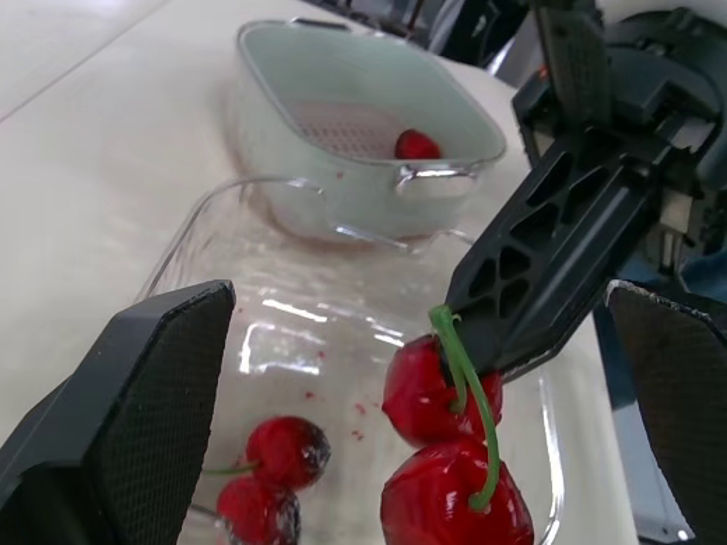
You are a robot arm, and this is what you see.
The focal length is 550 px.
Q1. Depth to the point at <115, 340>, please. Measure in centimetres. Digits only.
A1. 6.9

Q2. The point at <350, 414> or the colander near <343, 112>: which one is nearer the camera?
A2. point at <350, 414>

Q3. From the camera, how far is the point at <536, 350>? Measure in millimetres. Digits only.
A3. 117

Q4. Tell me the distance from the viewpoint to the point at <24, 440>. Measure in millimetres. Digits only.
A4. 58

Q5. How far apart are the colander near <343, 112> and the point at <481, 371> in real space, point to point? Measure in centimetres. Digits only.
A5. 33.1

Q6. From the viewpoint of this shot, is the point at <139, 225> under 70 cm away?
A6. yes

